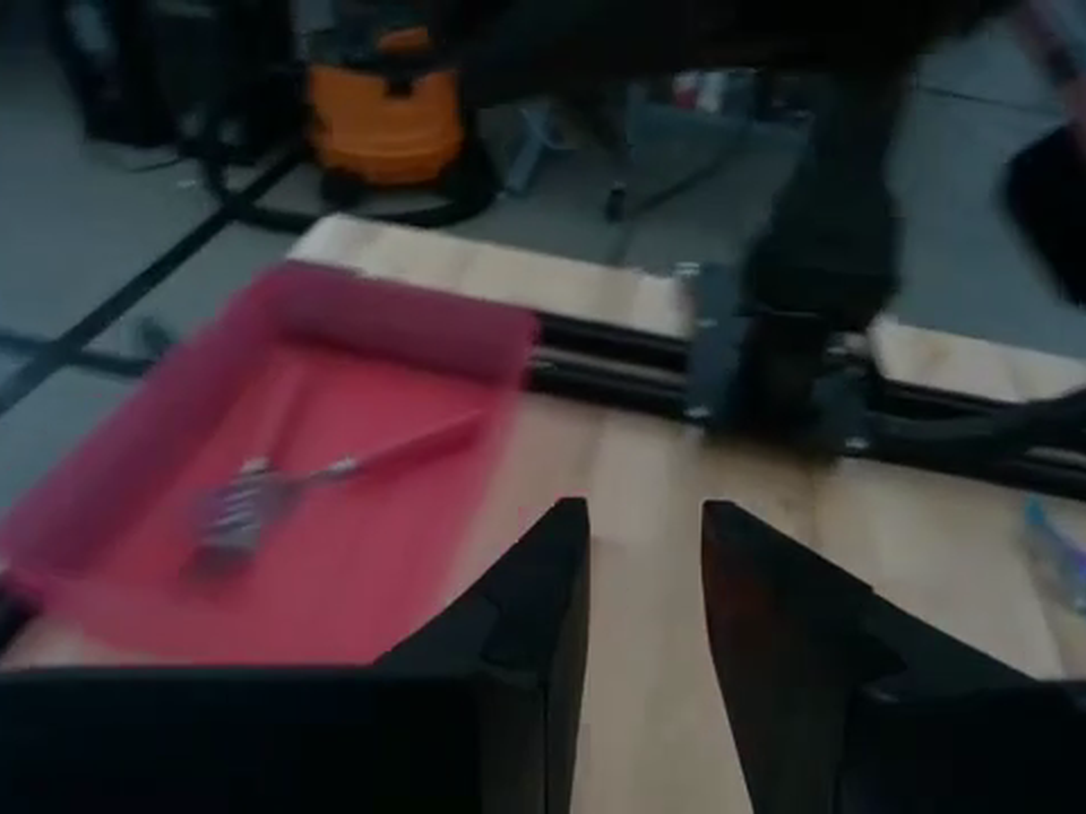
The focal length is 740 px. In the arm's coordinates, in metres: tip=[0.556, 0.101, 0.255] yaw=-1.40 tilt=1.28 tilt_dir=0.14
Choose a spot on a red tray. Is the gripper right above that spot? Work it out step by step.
Red tray: pixel (254, 485)
Spot straight below the gripper: below the image
Gap right in the image: about -0.179 m
Gap up in the image: about 0.226 m
Image right, in the arm's axes = (cos(yaw), sin(yaw)) = (cos(-1.40), sin(-1.40)) = (0.170, -0.985)
Image up, in the arm's axes = (-sin(yaw), cos(yaw)) = (0.985, 0.170)
Move = gap right * image right + gap up * image up = -0.179 * (0.170, -0.985) + 0.226 * (0.985, 0.170) = (0.192, 0.215) m
New position = tip + move = (0.556, 0.101) + (0.192, 0.215) = (0.748, 0.316) m
Length of the move = sqrt(0.192^2 + 0.215^2) = 0.288 m
Lined up (within 0.02 m)? 0.288 >= 0.02, so no
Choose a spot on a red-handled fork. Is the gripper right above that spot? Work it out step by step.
Red-handled fork: pixel (308, 480)
Spot straight below the gripper: below the image
Gap right in the image: about -0.153 m
Gap up in the image: about 0.237 m
Image right, in the arm's axes = (cos(yaw), sin(yaw)) = (cos(-1.40), sin(-1.40)) = (0.170, -0.985)
Image up, in the arm's axes = (-sin(yaw), cos(yaw)) = (0.985, 0.170)
Move = gap right * image right + gap up * image up = -0.153 * (0.170, -0.985) + 0.237 * (0.985, 0.170) = (0.207, 0.191) m
New position = tip + move = (0.556, 0.101) + (0.207, 0.191) = (0.763, 0.292) m
Length of the move = sqrt(0.207^2 + 0.191^2) = 0.282 m
Lined up (within 0.02 m)? 0.282 >= 0.02, so no
